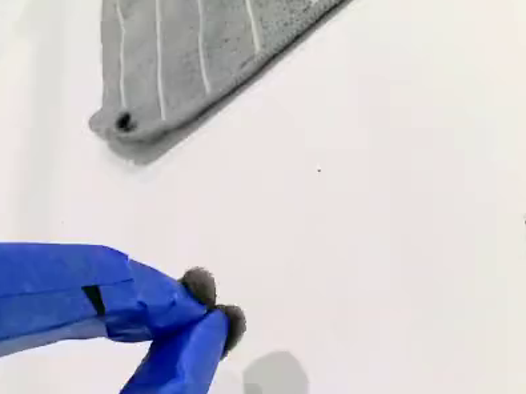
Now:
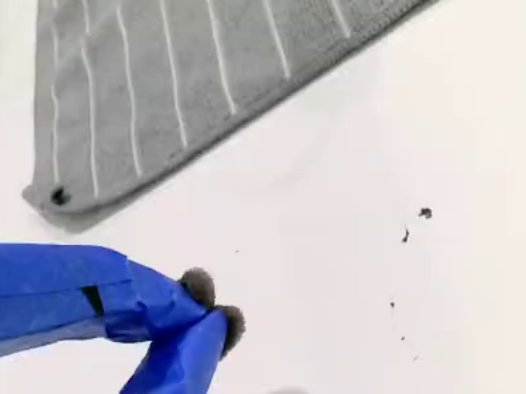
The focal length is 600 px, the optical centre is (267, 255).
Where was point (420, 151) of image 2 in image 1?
out of view
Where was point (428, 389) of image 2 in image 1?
out of view
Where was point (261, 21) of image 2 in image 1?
out of view
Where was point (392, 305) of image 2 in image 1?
[520, 226]
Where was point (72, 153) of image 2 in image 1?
[138, 75]
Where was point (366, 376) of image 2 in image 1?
[485, 317]
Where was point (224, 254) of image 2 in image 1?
[303, 175]
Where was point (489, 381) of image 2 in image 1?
out of view
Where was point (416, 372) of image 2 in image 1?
out of view
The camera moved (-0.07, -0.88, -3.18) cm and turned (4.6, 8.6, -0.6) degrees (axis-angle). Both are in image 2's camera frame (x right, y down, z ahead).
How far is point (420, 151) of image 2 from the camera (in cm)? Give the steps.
Match in image 1: out of view, so can't triangulate
Depth by eye: about 17.6 cm
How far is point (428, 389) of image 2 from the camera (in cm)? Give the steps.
Match in image 1: out of view, so can't triangulate
Depth by eye: about 15.1 cm
